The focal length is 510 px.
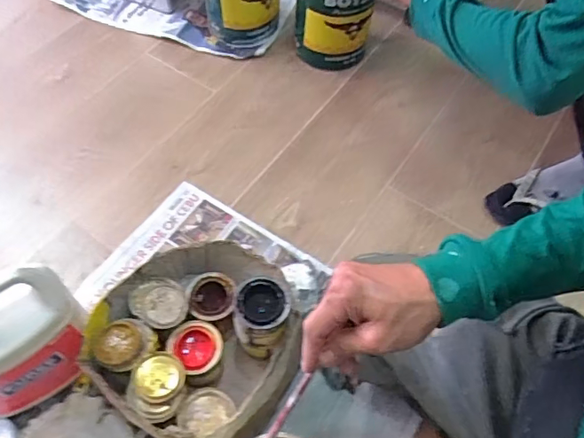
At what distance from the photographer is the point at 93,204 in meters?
0.89

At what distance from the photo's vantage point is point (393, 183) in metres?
0.95

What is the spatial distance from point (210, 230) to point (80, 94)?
0.43 metres

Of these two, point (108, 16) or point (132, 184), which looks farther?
point (108, 16)

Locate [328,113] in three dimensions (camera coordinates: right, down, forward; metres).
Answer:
(0.073, -0.218, 1.035)

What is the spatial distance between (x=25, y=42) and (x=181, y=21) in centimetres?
34.0

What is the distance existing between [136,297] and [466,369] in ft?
1.45

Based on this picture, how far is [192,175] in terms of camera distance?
93.4 centimetres

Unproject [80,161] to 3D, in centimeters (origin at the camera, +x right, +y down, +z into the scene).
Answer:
(-40.5, -11.0, 94.2)

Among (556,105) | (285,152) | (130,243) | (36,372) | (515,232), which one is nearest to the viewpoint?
(515,232)

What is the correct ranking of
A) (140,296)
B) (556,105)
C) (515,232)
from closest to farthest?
(515,232) → (556,105) → (140,296)

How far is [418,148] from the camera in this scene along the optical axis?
1004 millimetres

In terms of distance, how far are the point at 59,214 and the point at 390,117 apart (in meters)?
0.67

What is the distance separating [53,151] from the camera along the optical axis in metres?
0.96

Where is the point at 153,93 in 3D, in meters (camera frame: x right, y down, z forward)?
(-0.294, -0.267, 1.047)

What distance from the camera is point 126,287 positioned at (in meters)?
0.72

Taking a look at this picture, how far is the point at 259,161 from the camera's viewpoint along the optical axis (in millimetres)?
967

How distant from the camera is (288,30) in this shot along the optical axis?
3.798ft

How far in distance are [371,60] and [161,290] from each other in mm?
702

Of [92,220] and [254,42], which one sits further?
[254,42]

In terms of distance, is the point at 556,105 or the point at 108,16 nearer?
the point at 556,105

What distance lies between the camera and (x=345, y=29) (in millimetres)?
1029

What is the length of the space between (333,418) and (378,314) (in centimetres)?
40.2
